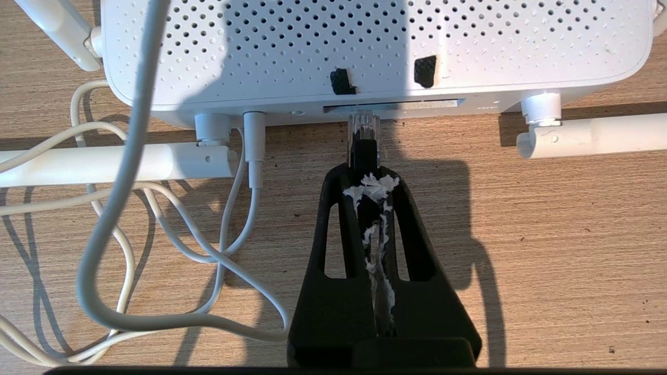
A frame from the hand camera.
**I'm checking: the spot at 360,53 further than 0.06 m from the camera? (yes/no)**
Yes.

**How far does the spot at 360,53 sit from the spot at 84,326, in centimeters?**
About 16.8 cm.

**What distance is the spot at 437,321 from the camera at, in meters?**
About 0.074 m.

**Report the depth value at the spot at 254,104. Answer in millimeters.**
About 120 mm.

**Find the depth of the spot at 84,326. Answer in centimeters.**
About 15.2 cm.

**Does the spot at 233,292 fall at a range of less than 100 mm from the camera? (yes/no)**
No.

